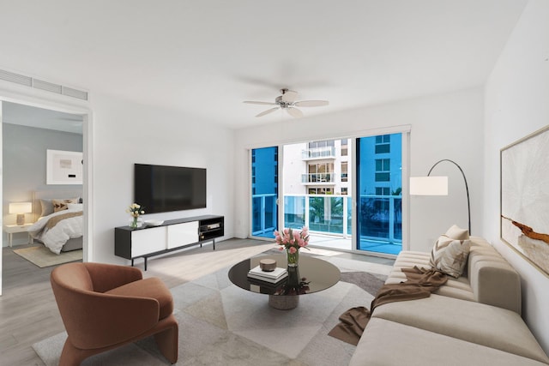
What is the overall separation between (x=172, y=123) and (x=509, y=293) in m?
4.91

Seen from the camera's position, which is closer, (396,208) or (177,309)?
(177,309)

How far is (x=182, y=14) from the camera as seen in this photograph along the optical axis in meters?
2.05

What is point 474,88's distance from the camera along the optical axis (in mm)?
3627

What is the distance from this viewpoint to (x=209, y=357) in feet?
6.16

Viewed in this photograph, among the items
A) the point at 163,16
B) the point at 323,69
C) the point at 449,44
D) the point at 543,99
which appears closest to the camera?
the point at 543,99

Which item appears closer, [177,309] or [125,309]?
[125,309]

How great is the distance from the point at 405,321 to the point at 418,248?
273 cm

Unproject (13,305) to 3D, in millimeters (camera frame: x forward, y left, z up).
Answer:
(2689, 2691, -1264)

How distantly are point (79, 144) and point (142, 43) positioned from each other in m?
5.14

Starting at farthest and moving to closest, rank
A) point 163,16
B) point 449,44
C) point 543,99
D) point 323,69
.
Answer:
1. point 323,69
2. point 449,44
3. point 163,16
4. point 543,99

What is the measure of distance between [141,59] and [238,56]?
1.05m

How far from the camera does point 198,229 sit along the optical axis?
467 centimetres

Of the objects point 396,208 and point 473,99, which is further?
point 396,208

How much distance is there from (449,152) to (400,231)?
1483 mm

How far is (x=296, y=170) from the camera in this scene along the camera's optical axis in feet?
22.1

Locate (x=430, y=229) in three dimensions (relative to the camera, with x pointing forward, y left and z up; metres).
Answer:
(3.95, -2.36, -0.70)

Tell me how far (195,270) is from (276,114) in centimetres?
305

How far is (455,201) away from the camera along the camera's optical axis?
3771mm

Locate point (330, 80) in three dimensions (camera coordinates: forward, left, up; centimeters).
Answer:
(334, -72, 132)

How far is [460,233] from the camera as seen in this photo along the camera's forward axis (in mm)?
2623

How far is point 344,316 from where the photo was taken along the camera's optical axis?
2.39 metres

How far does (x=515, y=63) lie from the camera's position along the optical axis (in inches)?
86.7
